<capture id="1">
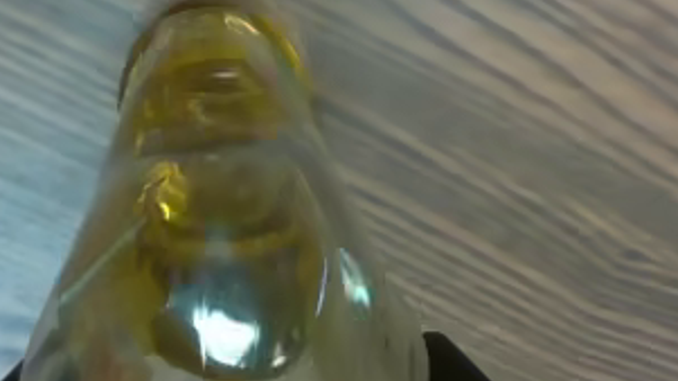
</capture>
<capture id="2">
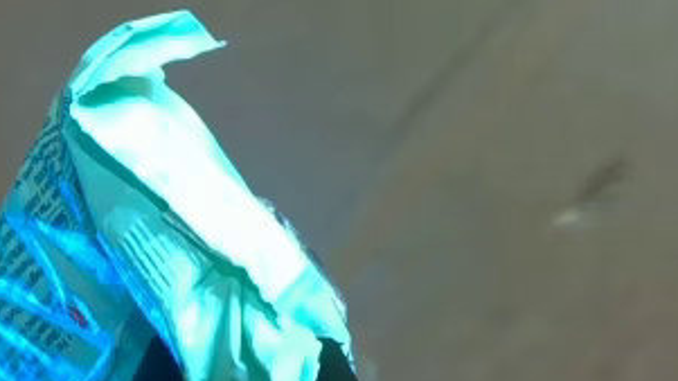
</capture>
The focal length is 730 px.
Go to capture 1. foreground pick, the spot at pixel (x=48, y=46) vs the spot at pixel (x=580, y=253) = The spot at pixel (x=48, y=46)
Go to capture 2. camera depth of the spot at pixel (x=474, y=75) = 181 mm
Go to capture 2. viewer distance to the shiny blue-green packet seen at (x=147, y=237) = 90 mm
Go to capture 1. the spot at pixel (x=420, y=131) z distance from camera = 193 mm
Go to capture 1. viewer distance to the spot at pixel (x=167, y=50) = 173 mm
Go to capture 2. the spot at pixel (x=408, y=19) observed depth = 182 mm
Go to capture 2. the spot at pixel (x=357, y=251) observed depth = 196 mm
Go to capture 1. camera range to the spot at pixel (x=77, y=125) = 181 mm
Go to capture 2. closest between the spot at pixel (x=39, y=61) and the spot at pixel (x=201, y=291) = The spot at pixel (x=201, y=291)
